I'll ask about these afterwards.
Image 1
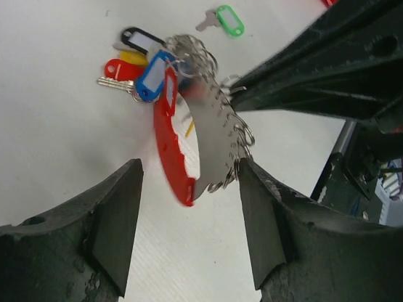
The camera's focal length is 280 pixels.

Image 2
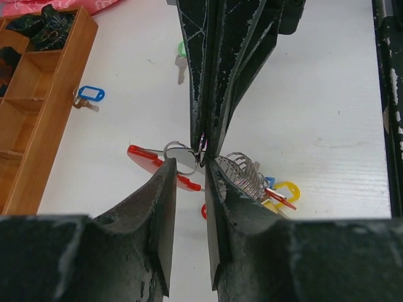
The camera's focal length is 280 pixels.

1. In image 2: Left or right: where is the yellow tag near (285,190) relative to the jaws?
Relative to the end effector, the yellow tag near (285,190) falls on the right.
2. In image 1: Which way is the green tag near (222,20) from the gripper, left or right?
With the gripper as reference, the green tag near (222,20) sits to the right.
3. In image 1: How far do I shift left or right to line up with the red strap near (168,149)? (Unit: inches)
The off-center distance of the red strap near (168,149) from the gripper centerline is 0.7 in left.
